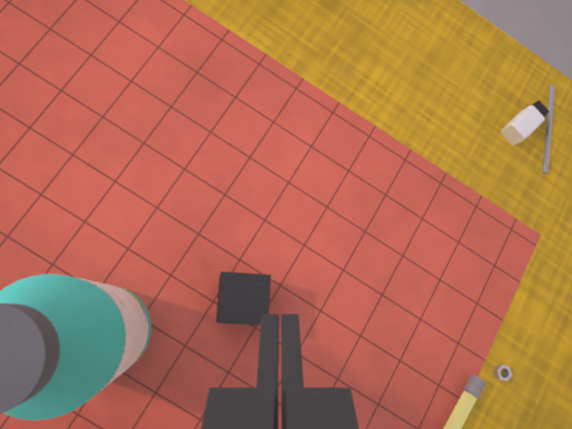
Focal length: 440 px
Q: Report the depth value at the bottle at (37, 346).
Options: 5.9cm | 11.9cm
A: 11.9cm
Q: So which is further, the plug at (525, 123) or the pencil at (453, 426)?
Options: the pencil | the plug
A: the plug
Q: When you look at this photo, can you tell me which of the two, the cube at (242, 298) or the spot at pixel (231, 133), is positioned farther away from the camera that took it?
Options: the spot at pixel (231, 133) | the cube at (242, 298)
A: the spot at pixel (231, 133)
